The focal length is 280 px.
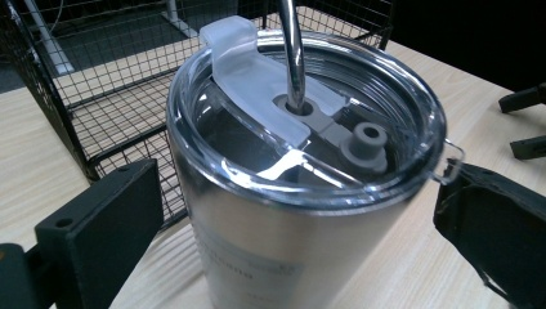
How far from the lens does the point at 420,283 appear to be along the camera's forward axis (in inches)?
8.48

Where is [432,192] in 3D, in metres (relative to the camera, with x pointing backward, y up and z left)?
(-0.278, -0.038, -0.159)

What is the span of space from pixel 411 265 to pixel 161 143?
0.845 feet

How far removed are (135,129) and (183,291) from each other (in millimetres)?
188

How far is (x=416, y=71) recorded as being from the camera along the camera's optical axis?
44.4 centimetres

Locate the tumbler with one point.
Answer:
(303, 213)

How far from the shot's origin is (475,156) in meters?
0.319

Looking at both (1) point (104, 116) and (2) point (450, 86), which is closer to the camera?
(1) point (104, 116)

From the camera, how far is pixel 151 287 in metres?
0.198

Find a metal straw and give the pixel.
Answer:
(292, 58)

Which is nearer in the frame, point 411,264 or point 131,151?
point 411,264

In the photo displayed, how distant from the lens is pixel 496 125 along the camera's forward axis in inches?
14.31

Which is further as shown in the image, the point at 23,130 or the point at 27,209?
the point at 23,130

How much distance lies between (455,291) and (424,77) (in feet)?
1.072

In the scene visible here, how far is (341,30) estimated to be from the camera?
0.537 meters

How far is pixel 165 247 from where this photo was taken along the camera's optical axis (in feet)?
0.718

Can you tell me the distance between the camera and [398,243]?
237 millimetres

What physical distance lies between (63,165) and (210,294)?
19.8 cm

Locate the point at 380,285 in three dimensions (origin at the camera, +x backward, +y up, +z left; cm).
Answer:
(-21.2, -10.0, -8.2)
